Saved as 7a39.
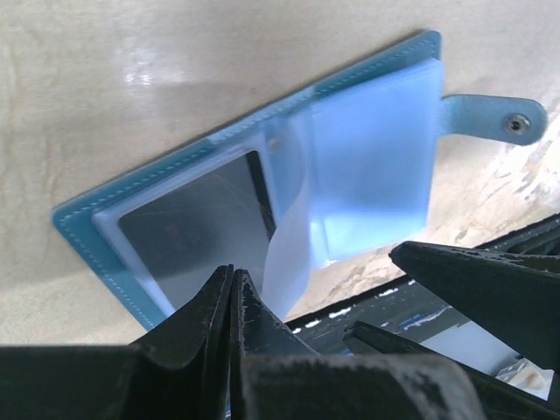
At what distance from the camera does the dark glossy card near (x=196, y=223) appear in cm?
14.0
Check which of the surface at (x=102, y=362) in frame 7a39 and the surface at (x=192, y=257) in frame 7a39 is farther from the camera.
surface at (x=192, y=257) in frame 7a39
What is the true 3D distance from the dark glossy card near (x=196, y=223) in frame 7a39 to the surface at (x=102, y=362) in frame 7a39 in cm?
11.1
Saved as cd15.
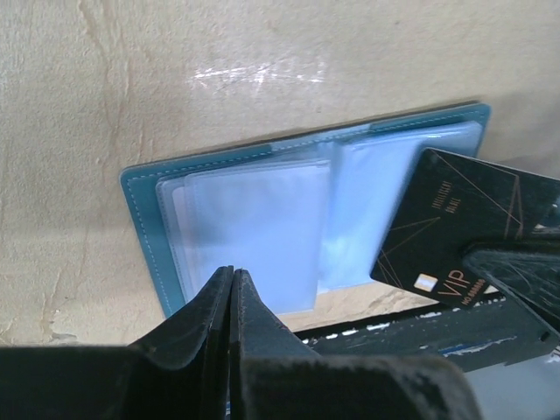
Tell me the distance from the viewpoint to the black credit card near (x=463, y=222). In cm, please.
17.7
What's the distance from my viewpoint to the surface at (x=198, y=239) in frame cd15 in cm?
15.6
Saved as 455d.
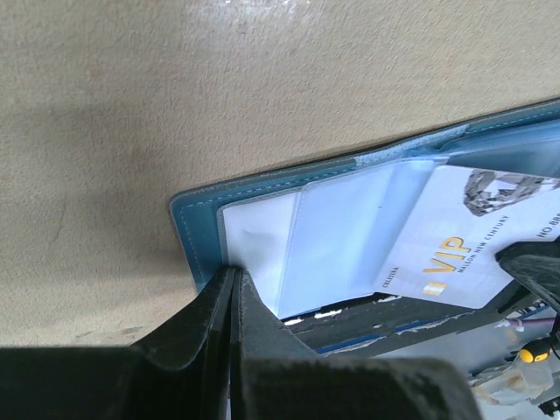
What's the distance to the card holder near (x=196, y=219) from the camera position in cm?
11.5
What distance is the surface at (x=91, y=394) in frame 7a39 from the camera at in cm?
2.9
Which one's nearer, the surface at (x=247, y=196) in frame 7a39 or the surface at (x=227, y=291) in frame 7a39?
surface at (x=227, y=291) in frame 7a39
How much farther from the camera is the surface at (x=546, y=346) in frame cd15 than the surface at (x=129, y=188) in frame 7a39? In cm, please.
28.8
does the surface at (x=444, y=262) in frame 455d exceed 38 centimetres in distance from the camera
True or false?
false
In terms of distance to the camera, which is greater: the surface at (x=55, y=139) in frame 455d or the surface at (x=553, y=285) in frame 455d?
surface at (x=553, y=285) in frame 455d
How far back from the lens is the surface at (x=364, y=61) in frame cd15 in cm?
14.1
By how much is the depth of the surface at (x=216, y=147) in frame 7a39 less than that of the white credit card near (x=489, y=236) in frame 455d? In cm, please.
2.2
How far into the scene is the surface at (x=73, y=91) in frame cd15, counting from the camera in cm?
11.2
